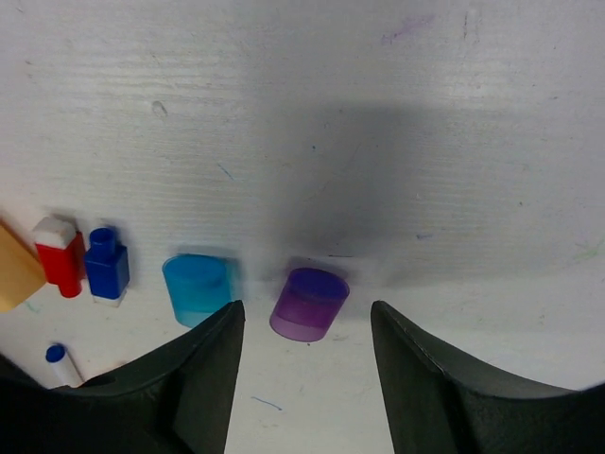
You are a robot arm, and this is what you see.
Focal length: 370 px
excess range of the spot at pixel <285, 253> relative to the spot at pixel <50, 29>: 4.9cm.
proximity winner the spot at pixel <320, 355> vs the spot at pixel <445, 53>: The spot at pixel <445, 53>.
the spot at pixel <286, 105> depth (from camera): 10.9cm.
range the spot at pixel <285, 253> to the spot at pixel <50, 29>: 10.0cm.
